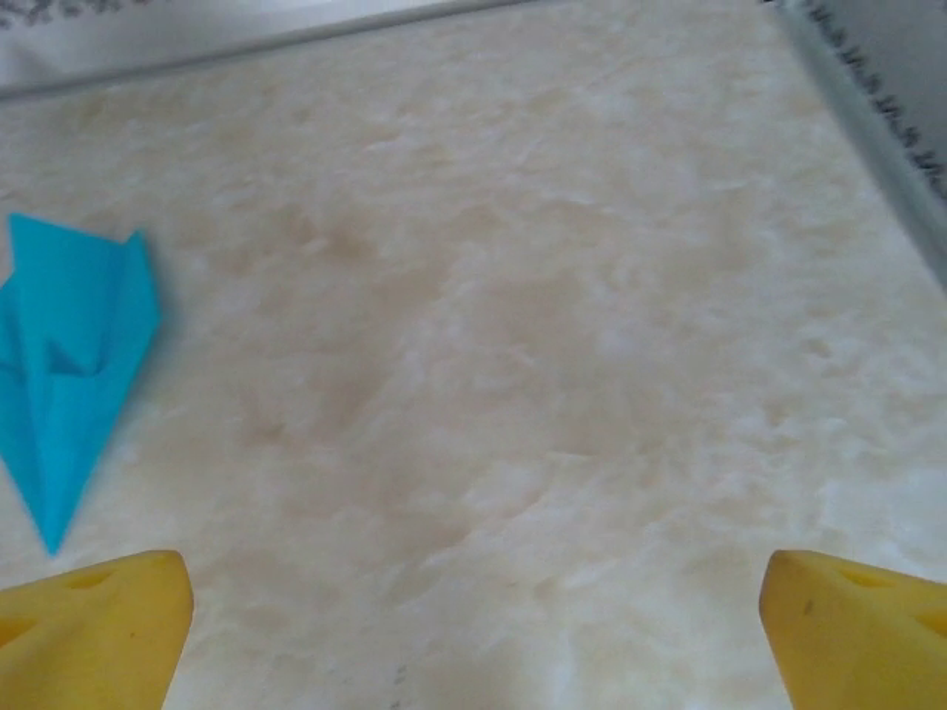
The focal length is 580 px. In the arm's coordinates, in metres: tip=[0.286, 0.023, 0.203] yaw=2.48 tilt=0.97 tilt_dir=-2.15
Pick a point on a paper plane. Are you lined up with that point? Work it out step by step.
Paper plane: pixel (67, 372)
Where the gripper would land if it went straight down: (527, 647)
Error right in the image ≈ -0.258 m
Error up in the image ≈ 0.145 m
Image right, in the arm's axes = (cos(yaw), sin(yaw)) = (cos(2.48), sin(2.48)) = (-0.789, 0.614)
Image up, in the arm's axes = (-sin(yaw), cos(yaw)) = (-0.614, -0.789)
Move = error right × image right + error up × image up = -0.258 × (-0.789, 0.614) + 0.145 × (-0.614, -0.789) = (0.115, -0.273) m
New position = tip + move = (0.286, 0.023) + (0.115, -0.273) = (0.401, -0.250) m
Length of the move = √(0.115² + (-0.273)²) = 0.296 m
Lined up (within 0.02 m)? 0.296 ≥ 0.02, so no
